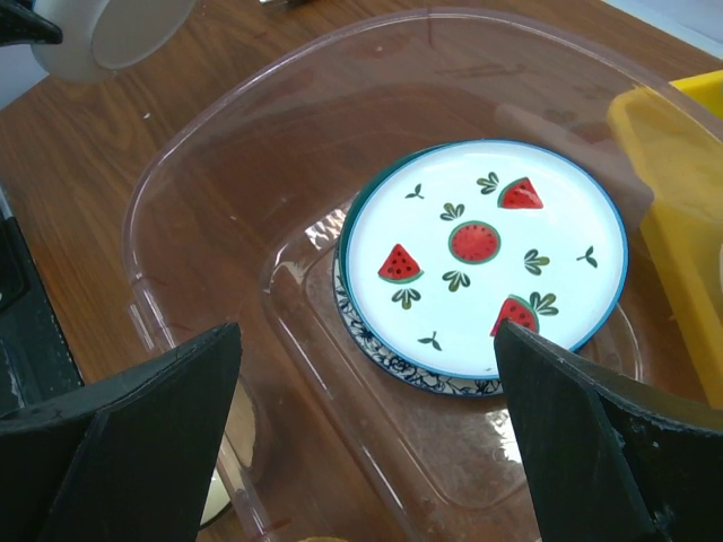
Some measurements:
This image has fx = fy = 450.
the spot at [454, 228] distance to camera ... 14in
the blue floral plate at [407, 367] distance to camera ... 13in
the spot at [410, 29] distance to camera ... 13in
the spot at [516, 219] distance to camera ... 14in
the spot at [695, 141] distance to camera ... 10in
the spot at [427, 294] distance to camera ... 13in
